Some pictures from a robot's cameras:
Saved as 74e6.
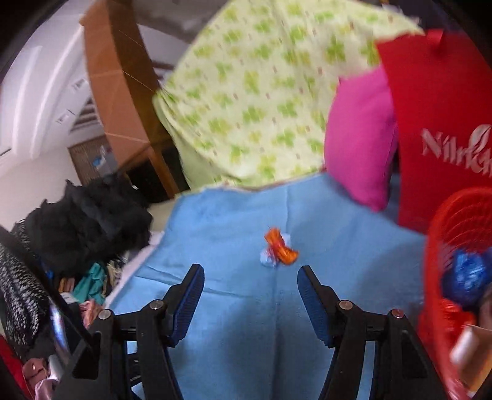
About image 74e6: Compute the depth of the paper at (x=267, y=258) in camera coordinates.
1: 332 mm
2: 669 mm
1

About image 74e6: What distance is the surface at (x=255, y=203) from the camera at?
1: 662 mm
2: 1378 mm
1

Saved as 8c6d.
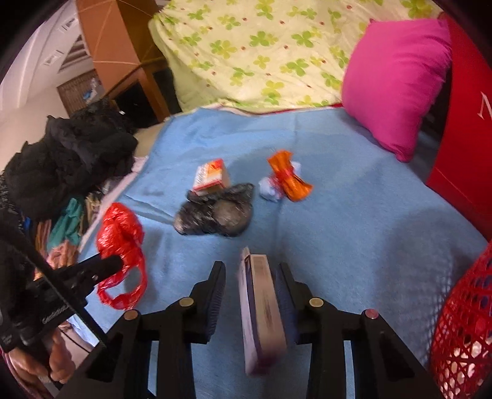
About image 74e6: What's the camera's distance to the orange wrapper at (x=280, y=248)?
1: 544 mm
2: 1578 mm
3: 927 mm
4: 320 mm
4

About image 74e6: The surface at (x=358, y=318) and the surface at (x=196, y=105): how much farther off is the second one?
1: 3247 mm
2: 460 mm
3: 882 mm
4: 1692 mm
3

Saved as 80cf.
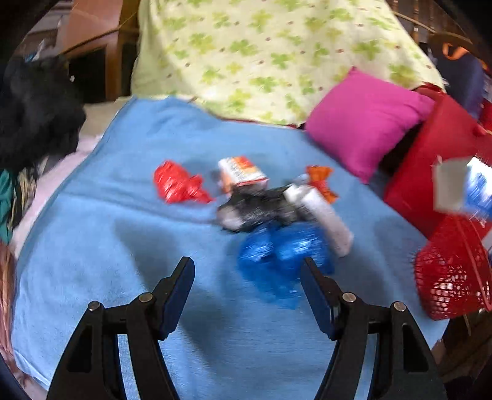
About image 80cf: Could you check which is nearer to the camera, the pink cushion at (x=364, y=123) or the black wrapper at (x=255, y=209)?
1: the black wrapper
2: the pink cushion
1

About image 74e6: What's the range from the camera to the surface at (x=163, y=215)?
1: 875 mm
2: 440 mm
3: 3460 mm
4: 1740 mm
1

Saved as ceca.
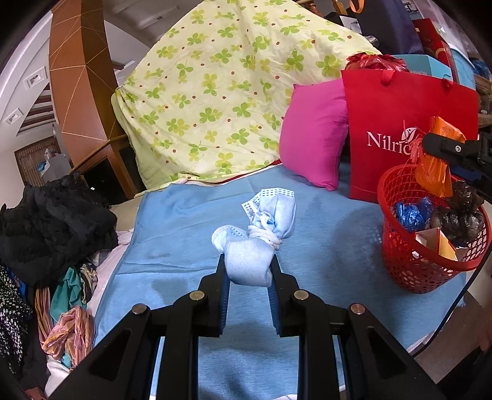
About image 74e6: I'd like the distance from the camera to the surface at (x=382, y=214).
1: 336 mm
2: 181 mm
1

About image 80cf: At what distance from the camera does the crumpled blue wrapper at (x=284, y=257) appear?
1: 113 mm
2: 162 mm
2

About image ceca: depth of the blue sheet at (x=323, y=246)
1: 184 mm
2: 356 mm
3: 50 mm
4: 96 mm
2

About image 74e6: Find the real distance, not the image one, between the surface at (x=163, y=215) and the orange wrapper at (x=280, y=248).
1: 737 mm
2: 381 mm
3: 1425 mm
1

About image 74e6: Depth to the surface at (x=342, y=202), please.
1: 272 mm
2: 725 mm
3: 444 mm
3

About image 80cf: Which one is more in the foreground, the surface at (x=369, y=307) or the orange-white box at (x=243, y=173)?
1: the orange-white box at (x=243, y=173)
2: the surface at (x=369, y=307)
2

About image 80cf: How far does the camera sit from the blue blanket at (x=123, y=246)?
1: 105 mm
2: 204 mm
2

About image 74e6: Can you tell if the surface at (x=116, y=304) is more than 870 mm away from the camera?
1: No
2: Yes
1

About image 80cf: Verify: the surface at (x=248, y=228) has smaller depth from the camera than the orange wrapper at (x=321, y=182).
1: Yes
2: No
1

